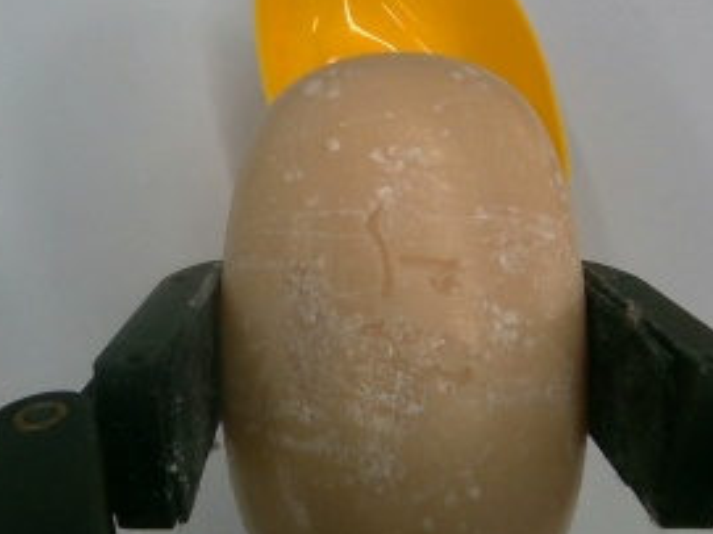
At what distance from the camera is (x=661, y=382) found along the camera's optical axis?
7.3cm

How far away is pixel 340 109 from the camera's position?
83 millimetres

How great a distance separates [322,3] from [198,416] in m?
0.147

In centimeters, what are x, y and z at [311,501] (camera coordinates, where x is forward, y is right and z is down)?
(7.5, -0.6, 3.1)

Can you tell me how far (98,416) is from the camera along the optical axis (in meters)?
0.067

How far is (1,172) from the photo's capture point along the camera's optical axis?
18.5 cm

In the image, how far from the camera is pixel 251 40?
203 millimetres

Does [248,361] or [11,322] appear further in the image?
[11,322]

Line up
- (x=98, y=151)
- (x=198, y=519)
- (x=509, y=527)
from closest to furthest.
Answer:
(x=509, y=527) < (x=198, y=519) < (x=98, y=151)

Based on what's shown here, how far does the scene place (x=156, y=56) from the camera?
19.9 centimetres

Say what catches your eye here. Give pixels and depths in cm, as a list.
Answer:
- pale beige egg [403, 314]: 7.4 cm

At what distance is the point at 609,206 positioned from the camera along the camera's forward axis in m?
0.202

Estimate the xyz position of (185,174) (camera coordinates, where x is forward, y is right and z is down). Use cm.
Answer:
(19.1, -5.7, -3.1)

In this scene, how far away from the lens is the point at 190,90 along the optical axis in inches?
7.77

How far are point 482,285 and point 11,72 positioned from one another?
19.1 cm

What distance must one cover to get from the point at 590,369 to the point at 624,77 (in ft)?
0.542

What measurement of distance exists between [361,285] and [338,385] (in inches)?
0.53

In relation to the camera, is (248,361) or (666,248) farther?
(666,248)
